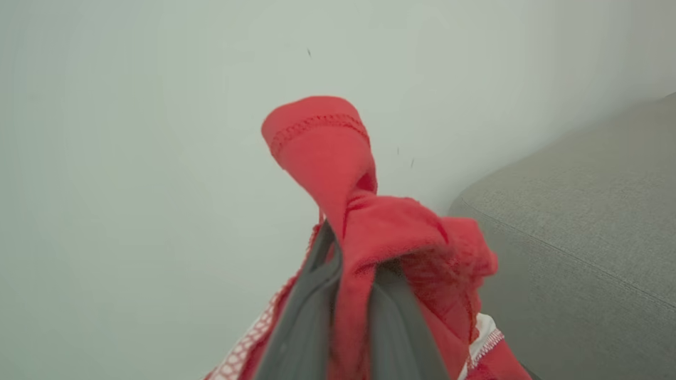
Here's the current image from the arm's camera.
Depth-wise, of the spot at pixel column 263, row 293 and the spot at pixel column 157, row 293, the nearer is the spot at pixel column 157, row 293.
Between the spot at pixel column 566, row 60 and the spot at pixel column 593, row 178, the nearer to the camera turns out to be the spot at pixel column 593, row 178.
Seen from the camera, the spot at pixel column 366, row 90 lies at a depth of 61.7 centimeters.
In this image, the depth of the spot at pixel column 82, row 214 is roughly 47.2 centimeters.
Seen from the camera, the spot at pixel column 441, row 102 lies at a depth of 70.2 centimeters.
